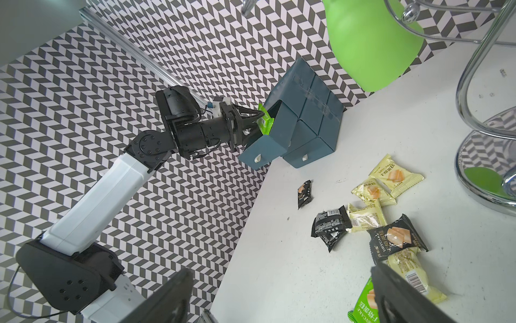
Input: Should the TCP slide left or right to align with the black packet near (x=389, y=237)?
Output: right
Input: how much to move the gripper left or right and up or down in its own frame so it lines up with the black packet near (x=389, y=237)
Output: 173 mm right, 118 mm down
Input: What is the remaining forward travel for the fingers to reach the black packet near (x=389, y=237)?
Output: around 137 mm
